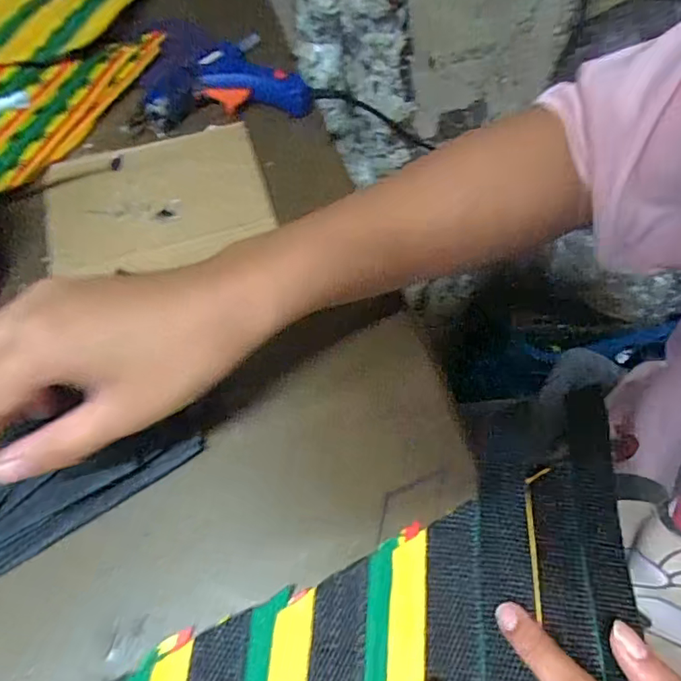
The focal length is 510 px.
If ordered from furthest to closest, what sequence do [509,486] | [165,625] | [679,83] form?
[509,486]
[165,625]
[679,83]

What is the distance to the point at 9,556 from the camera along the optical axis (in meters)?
0.25

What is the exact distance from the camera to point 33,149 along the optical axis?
1.301 ft

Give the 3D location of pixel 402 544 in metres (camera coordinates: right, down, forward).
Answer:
(0.030, 0.100, 0.250)

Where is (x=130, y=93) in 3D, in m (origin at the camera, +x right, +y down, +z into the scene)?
(-0.175, -0.206, 0.426)

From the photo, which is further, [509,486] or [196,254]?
[196,254]

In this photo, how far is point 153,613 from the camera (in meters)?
0.24

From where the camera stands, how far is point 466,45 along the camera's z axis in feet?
1.28

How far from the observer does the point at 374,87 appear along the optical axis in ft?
1.42

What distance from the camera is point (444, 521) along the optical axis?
25.5cm

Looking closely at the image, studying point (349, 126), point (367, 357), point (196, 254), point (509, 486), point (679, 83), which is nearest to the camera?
point (679, 83)

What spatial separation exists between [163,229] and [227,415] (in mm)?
150

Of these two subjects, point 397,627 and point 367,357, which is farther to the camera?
point 367,357

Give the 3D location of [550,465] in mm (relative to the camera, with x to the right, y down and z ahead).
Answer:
(110, 66, 269)

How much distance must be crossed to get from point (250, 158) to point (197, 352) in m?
0.23

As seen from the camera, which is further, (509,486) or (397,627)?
(509,486)

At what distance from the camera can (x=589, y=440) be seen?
0.28m

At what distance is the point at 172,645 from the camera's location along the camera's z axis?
0.23m

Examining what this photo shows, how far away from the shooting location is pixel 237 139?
1.293 feet

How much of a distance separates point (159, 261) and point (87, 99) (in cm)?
18.7

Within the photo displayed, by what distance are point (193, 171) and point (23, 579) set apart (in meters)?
0.28

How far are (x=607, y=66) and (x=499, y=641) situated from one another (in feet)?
0.88
